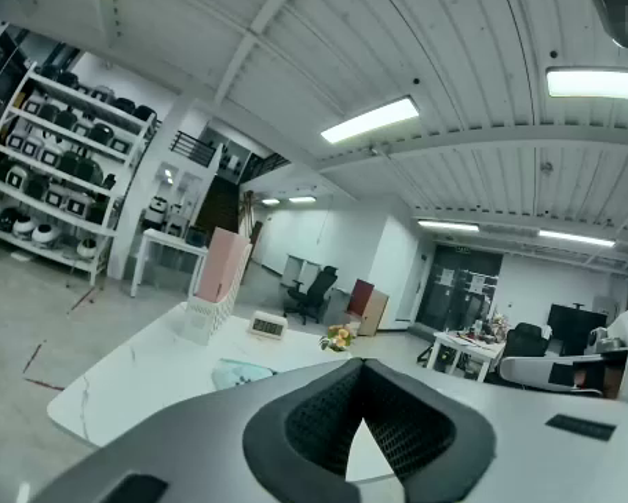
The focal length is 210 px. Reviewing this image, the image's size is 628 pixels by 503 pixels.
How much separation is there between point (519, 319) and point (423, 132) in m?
3.851

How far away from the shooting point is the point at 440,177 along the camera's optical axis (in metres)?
2.654

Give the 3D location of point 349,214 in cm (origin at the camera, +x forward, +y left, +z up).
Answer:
(437.9, -73.5, 80.4)

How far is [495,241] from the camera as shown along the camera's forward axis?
3.289 m

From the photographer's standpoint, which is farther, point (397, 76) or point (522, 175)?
point (522, 175)

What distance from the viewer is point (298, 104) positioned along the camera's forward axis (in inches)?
93.90

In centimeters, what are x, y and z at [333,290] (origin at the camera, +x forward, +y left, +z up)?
(370.2, -34.7, -69.6)

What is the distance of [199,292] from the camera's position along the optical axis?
1.813 feet

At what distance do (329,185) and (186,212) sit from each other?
126.79 inches

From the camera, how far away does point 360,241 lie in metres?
3.939

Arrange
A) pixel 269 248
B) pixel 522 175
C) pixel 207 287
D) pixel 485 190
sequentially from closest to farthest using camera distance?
1. pixel 207 287
2. pixel 522 175
3. pixel 485 190
4. pixel 269 248

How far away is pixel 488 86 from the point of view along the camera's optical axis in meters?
1.078

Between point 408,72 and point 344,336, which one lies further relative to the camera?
point 408,72

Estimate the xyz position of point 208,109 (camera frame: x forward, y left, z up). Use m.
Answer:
(2.616, 1.582, 1.988)

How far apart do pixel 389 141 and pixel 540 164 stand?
1892 millimetres

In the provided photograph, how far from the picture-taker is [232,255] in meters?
0.593

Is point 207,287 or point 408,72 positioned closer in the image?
point 207,287

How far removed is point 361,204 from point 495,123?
9.732 feet

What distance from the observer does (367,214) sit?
403.0 centimetres

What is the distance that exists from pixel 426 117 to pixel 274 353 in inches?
95.94

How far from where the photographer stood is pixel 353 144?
9.200ft

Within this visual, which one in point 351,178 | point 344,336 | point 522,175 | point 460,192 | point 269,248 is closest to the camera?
point 344,336

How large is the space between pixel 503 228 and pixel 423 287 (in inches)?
86.26
